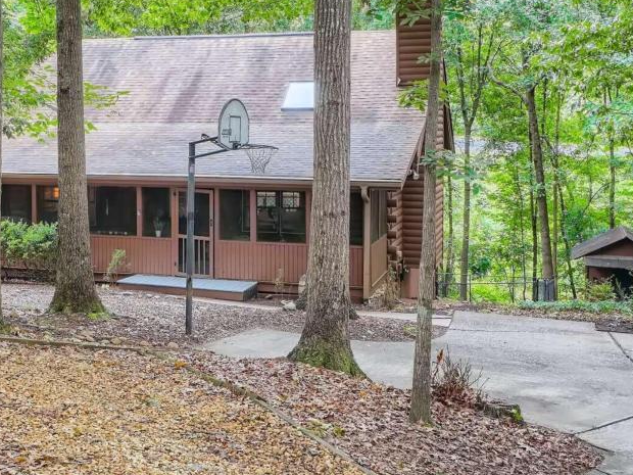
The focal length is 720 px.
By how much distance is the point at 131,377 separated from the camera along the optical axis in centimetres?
597

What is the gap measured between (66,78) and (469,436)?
686cm

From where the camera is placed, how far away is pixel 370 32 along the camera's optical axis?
19353mm

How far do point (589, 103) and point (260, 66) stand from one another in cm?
915

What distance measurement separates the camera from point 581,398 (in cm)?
779

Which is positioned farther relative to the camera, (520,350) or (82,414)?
(520,350)

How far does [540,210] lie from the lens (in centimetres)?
2585

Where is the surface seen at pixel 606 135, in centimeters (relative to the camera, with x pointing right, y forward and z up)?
(767, 2082, 276)

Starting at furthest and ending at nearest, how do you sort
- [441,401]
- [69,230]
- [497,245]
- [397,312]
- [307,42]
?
[497,245] → [307,42] → [397,312] → [69,230] → [441,401]

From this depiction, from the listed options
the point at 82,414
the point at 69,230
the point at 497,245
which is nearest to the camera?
the point at 82,414

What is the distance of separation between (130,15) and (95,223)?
605cm

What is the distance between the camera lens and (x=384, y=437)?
5550 mm

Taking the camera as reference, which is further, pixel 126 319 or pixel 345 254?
pixel 126 319

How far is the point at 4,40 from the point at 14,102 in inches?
44.9

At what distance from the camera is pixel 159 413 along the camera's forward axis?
5164 mm

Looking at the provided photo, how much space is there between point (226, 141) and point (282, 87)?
8.70 m

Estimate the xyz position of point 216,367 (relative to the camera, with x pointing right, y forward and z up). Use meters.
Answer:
(-0.97, 6.90, -1.26)

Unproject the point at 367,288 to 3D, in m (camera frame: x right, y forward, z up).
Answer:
(0.99, 15.12, -1.05)

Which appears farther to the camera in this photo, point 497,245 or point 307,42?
point 497,245

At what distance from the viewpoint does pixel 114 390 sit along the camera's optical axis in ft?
18.1

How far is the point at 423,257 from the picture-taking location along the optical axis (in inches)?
227

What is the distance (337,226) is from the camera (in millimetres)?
7389

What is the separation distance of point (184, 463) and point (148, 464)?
9.8 inches
